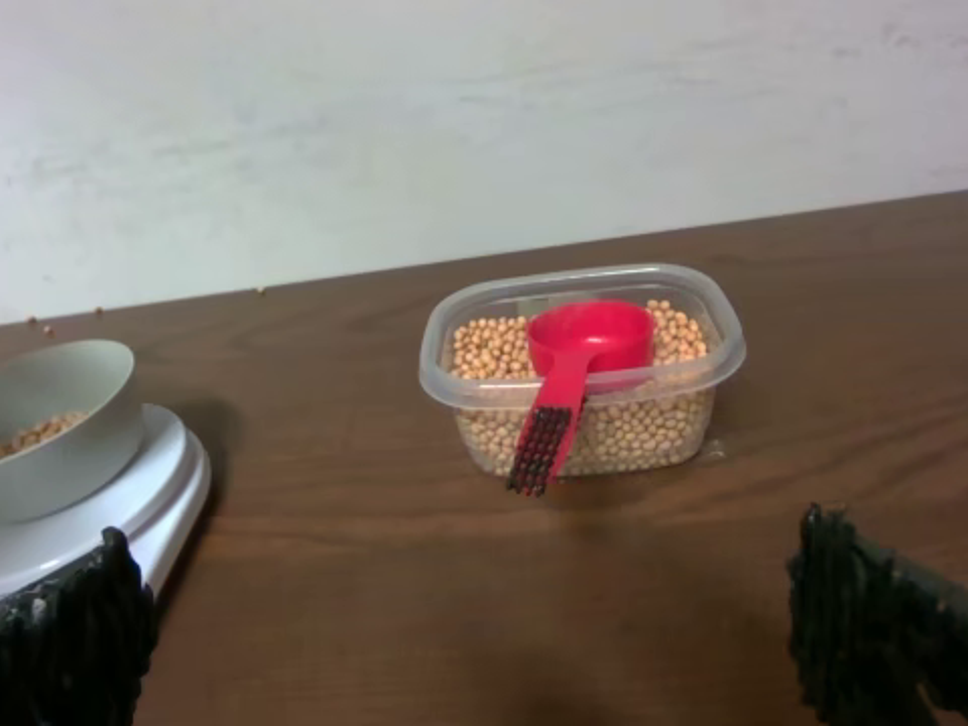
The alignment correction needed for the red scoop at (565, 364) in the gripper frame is 5.0 centimeters to the right and 5.4 centimeters down.
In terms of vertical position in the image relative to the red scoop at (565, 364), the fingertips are further down.
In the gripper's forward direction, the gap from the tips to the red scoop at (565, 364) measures 19.8 centimeters.
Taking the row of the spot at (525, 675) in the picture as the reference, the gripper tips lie above it.
